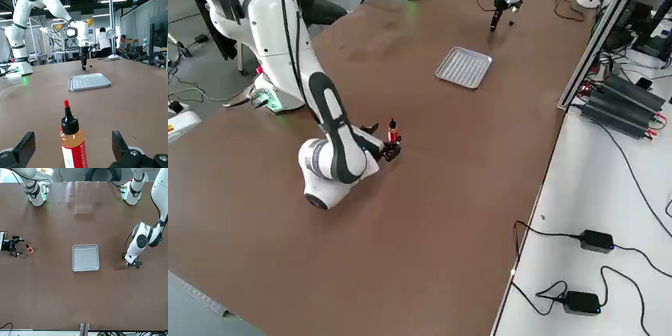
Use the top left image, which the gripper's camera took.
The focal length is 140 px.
- Give the depth of pixel <100, 153> relative to the camera. Answer in a sentence.
- As far as I can tell, pixel <100, 153> is 0.247 metres from the camera.
- Which is the more faraway one, pixel <151, 116> or the oil bottle seen at <72, 140>? Answer in a sentence.
- Between the oil bottle seen at <72, 140> and pixel <151, 116>, the one that lies farther from the camera is pixel <151, 116>.
- Any idea how far pixel <100, 153> is from the oil bottle seen at <72, 140>? Answer in a sentence.
- As the crow flies, pixel <100, 153> to the oil bottle seen at <72, 140> is 0.103 metres.
- How far from pixel <156, 36> is pixel <88, 46>? Answer in a sentence.
- The straight-line distance between pixel <88, 46> and pixel <156, 36> is 0.867 metres.
